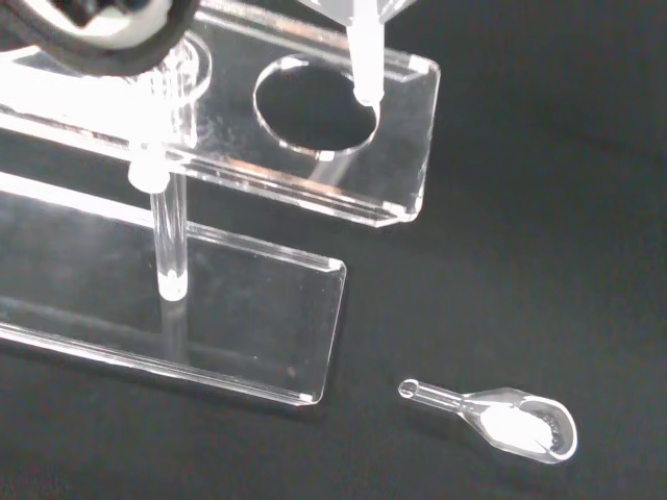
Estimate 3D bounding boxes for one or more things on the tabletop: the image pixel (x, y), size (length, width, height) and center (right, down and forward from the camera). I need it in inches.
- clear glass scoop: [522, 423]; [4.0, 1.2, 0.9]; [3.6, 3.8, 14.6] in

